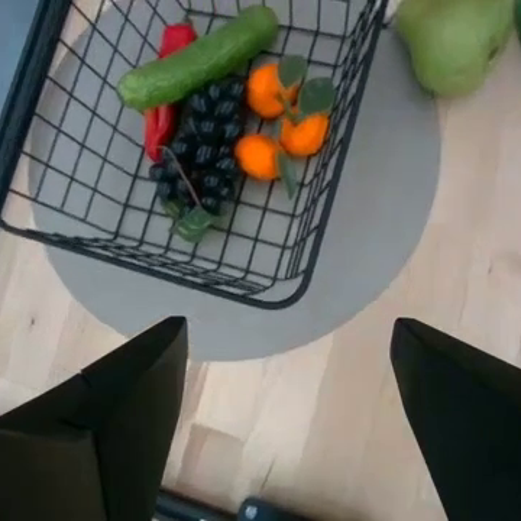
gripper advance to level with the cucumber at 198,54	32 centimetres
